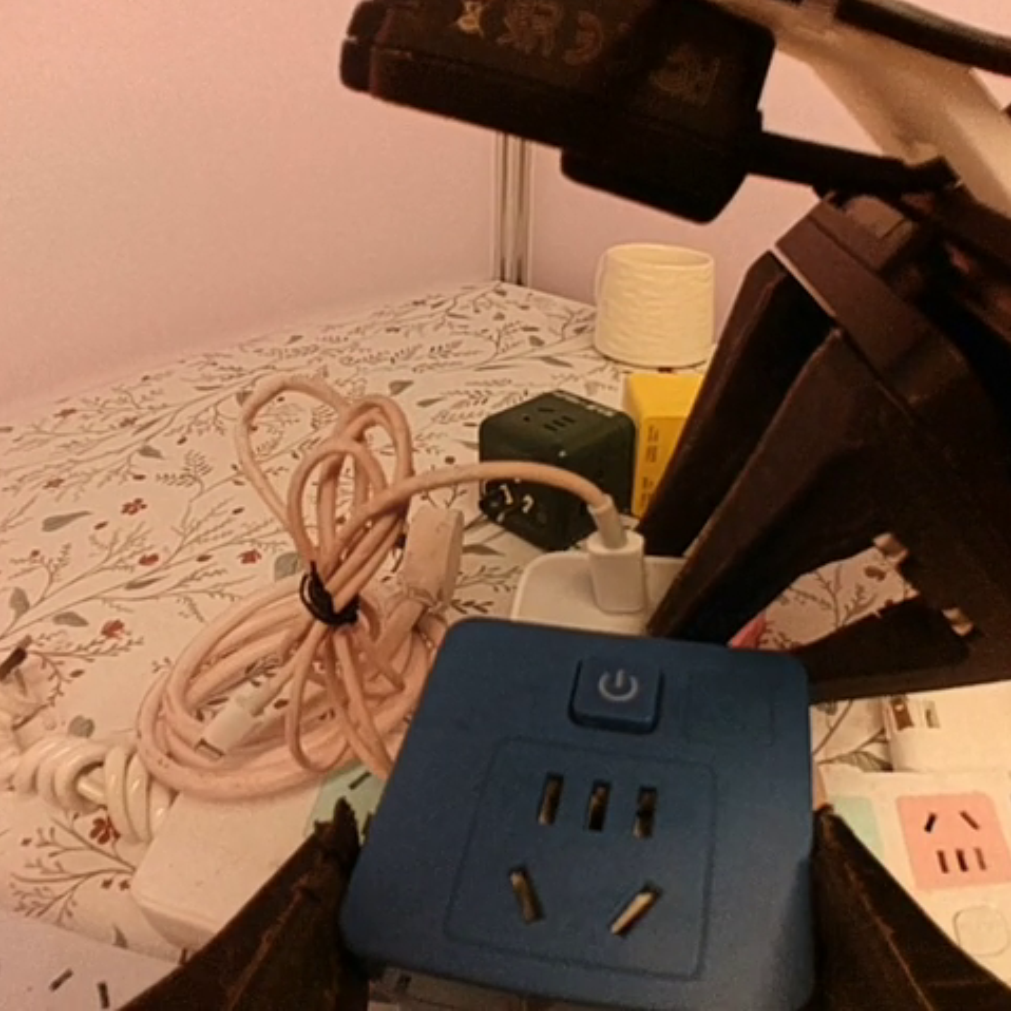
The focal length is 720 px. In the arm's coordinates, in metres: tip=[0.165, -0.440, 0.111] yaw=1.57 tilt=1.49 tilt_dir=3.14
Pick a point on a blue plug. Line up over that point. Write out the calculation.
Blue plug: at (592, 826)
Going straight down, the gripper lands at: (576, 858)
Offset right in the picture ≈ 0.001 m
Offset up in the picture ≈ -0.001 m
Picture right, in the arm's axes = (cos(yaw), sin(yaw)) = (cos(1.57), sin(1.57)) = (0.001, 1.000)
Picture up, in the arm's axes = (-sin(yaw), cos(yaw)) = (-1.000, 0.001)
Move = offset right × picture right + offset up × picture up = 0.001 × (0.001, 1.000) + (-0.001) × (-1.000, 0.001) = (0.001, 0.001) m
Goal = tip + move = (0.165, -0.440) + (0.001, 0.001) = (0.166, -0.439) m
Distance to move = √(0.001² + 0.001²) = 0.001 m
Lined up already (within 0.02 m)? 0.001 < 0.02, so yes
